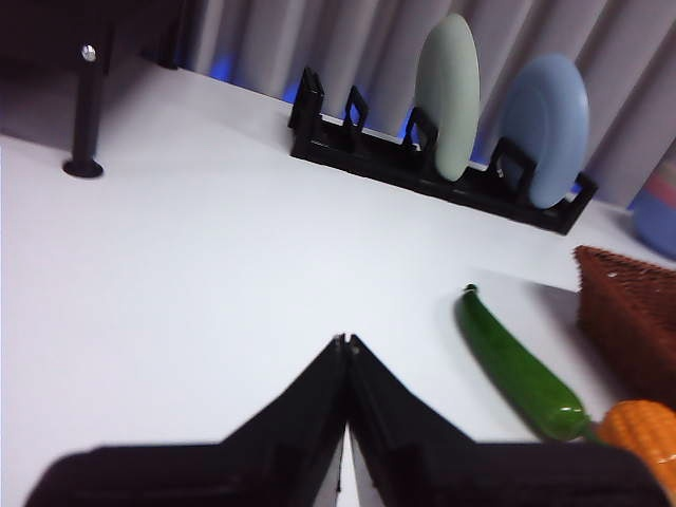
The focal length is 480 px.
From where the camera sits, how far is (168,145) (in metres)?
0.475

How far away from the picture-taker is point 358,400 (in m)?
0.096

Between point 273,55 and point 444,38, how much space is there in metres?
0.285

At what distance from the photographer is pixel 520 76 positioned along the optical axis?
65.4cm

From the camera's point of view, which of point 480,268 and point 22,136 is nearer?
point 22,136

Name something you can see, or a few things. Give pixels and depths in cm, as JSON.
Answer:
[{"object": "cucumber", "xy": [521, 368], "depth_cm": 32.0}]

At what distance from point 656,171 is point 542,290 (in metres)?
0.437

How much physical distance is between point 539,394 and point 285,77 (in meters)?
0.616

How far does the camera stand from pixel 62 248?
301 millimetres

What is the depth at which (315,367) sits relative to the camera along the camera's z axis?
0.107 meters

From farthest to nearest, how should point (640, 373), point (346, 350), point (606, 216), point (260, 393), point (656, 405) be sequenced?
point (606, 216) > point (640, 373) > point (656, 405) > point (260, 393) > point (346, 350)

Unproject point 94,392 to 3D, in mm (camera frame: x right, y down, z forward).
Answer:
(-120, 66, 229)

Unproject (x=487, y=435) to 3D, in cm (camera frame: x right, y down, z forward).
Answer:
(8.8, 11.3, 30.0)

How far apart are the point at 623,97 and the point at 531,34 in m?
0.195

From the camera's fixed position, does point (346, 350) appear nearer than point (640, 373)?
Yes

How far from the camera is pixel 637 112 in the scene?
852 mm

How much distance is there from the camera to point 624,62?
0.787m

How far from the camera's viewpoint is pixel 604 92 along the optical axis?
2.672ft
